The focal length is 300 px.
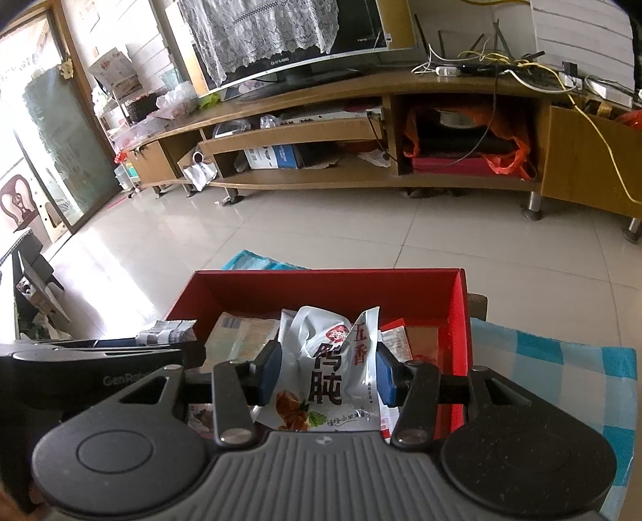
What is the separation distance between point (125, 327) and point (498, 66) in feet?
4.400

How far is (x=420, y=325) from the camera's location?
0.283m

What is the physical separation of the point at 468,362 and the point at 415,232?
65.8 cm

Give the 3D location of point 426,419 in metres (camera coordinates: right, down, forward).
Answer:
(0.024, 0.033, 0.062)

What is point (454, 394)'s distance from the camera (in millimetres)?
82

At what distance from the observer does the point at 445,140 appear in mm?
671

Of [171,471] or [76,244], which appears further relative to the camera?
[76,244]

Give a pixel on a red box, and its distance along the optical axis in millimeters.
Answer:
[321, 287], 284 millimeters

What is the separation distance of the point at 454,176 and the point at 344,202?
385 millimetres

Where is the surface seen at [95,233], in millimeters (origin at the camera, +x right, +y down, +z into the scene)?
(-1627, -331, 1666)

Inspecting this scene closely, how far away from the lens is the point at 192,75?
0.955 metres

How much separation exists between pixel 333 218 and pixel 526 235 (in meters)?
0.582

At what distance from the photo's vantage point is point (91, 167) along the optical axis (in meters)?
1.950

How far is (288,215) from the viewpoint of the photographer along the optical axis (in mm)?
1006

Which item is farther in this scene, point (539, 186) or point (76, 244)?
point (76, 244)

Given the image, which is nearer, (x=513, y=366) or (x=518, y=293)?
(x=513, y=366)

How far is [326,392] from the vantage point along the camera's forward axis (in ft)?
0.429

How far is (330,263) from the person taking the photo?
2.598 feet
